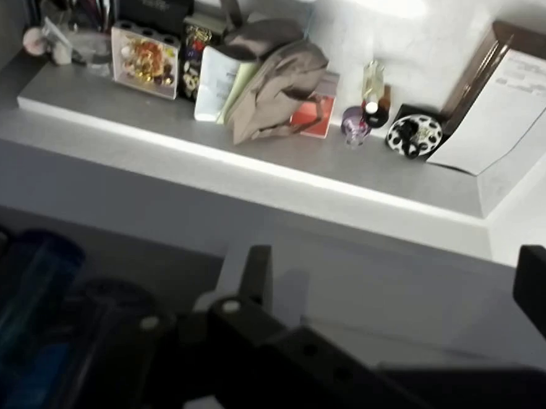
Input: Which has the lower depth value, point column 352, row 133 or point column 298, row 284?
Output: point column 298, row 284
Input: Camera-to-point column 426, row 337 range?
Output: 0.295 meters
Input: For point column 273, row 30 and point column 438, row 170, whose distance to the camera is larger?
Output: point column 438, row 170
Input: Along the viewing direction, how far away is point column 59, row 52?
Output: 0.815 meters
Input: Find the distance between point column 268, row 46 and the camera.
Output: 0.650 meters
